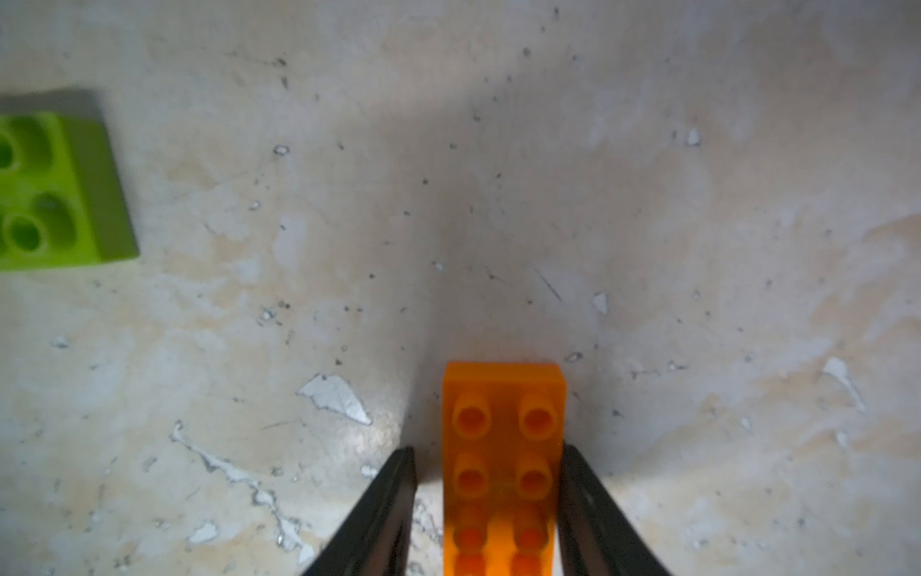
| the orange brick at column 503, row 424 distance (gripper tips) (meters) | 0.029 |
